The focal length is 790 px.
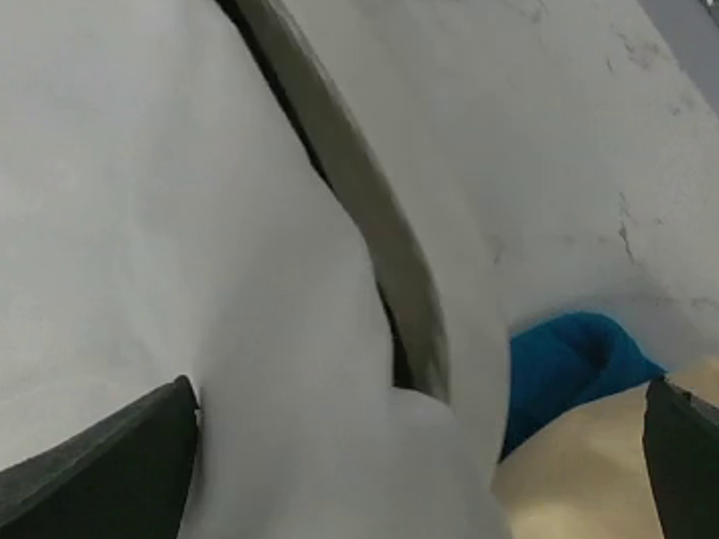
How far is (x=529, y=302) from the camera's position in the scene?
23.9 cm

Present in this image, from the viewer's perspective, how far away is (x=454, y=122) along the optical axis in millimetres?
241

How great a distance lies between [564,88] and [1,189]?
160mm

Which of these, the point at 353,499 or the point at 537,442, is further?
the point at 537,442

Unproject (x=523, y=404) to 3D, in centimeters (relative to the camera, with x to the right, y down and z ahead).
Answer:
(4.8, 4.0, 22.9)

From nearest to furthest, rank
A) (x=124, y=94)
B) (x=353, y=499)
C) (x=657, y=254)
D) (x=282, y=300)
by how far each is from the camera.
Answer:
(x=353, y=499), (x=282, y=300), (x=124, y=94), (x=657, y=254)

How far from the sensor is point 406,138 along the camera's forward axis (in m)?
0.16

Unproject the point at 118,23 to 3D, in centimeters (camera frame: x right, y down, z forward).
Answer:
(-5.8, -6.0, 19.9)

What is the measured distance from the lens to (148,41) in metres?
0.20

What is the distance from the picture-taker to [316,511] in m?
0.14

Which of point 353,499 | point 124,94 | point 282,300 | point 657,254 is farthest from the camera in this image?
point 657,254

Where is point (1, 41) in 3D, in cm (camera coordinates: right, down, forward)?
(-9.1, -5.8, 21.1)

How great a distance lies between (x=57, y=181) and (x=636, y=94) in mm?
164

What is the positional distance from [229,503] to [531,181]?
0.455 ft

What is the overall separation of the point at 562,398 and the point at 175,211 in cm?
11.9

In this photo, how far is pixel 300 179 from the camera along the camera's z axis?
175 mm

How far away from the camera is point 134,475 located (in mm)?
120

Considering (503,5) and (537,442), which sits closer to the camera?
(537,442)

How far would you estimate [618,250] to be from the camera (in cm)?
23.4

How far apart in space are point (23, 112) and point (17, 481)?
136mm

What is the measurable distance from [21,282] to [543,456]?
0.14 m

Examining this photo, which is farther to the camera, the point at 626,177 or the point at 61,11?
the point at 626,177

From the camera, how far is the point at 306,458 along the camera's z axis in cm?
14.4
